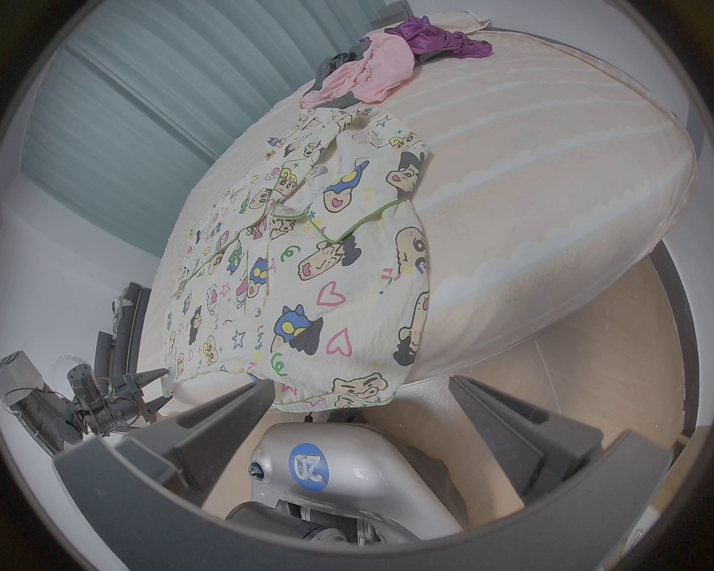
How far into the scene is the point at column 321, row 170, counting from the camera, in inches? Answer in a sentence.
It's about 9.1 in away.

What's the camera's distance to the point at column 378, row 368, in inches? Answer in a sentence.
That's 5.8 in.

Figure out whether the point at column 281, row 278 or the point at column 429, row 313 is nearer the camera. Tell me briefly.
Closer: the point at column 429, row 313

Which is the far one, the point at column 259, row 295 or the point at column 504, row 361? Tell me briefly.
The point at column 504, row 361, by depth.

